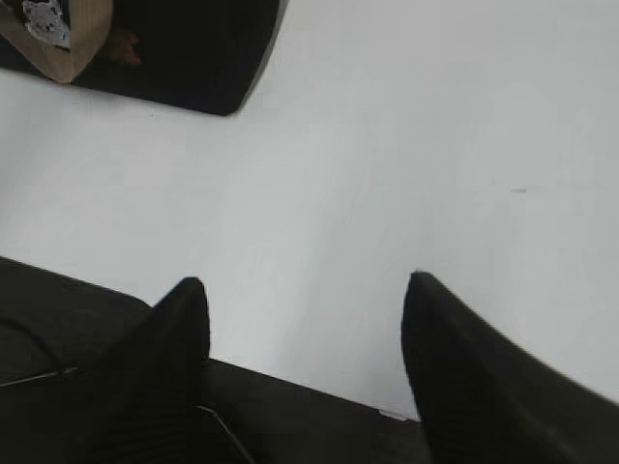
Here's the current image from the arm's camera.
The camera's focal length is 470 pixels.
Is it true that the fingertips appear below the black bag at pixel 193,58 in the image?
Yes.

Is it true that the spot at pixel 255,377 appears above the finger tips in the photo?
No.

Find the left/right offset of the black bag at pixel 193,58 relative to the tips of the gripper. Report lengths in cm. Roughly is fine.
8 cm to the left.

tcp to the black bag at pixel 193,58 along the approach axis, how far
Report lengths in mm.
261 mm.

